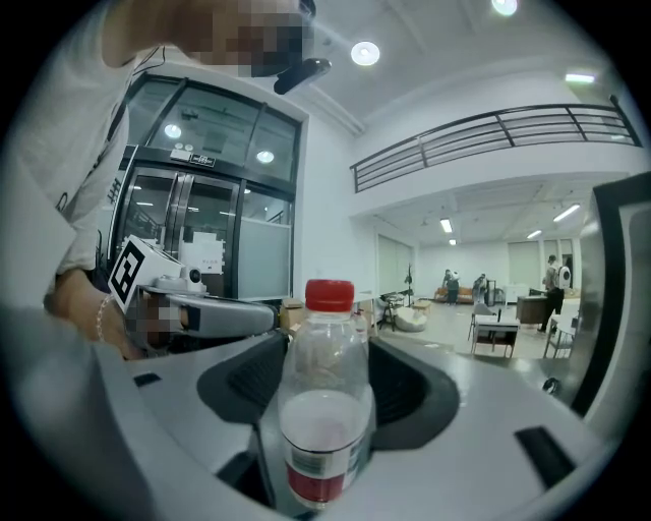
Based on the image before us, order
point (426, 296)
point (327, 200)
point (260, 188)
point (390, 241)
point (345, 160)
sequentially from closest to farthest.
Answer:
point (260, 188), point (327, 200), point (345, 160), point (390, 241), point (426, 296)

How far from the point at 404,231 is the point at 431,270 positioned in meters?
2.78

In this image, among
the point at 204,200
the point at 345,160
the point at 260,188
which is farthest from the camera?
the point at 345,160

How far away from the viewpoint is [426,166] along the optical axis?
2173mm

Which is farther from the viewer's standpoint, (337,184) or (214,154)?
(337,184)

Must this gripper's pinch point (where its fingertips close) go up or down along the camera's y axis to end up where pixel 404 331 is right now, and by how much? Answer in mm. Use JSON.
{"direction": "down", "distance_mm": 1726}

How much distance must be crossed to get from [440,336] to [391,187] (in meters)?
3.40

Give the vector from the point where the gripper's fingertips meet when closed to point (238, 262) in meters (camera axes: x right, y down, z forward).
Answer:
(-1.341, -0.033, 1.973)

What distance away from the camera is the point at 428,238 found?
578.7cm

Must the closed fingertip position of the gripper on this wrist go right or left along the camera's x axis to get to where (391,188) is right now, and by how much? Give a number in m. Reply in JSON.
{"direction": "right", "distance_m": 1.167}

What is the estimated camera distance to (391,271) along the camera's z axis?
16.488 ft

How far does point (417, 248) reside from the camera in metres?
6.65

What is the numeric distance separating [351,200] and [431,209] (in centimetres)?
195.4

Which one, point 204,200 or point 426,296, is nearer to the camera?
point 204,200

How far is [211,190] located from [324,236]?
6.635ft

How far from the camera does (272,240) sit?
8.079 feet

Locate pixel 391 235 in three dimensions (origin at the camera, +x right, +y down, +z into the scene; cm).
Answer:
(206.9, -83.6, 482.8)

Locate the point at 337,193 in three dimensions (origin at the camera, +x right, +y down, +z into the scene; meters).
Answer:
(0.177, -1.427, 3.093)

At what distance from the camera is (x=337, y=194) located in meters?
3.09

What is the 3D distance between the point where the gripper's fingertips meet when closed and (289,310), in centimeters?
199.0

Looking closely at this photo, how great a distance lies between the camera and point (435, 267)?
20.639ft

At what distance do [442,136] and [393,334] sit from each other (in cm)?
420.0

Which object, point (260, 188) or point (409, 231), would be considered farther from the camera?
point (409, 231)

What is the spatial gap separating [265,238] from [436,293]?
291.90 inches

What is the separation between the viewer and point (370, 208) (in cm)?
289.1

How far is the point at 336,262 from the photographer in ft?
9.92

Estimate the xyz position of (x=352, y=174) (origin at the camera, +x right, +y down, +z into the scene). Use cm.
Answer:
(58.7, -215.4, 348.8)
